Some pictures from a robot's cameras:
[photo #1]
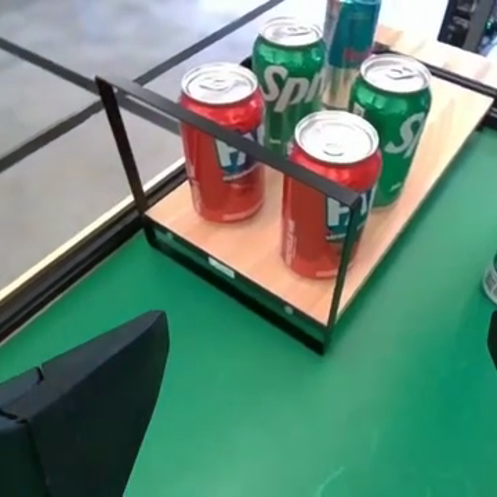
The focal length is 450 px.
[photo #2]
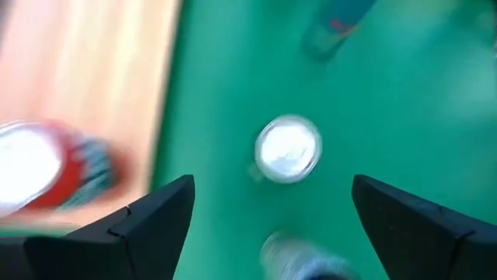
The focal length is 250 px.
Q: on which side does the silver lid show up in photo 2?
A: Left.
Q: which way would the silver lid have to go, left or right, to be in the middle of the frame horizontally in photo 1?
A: Left.
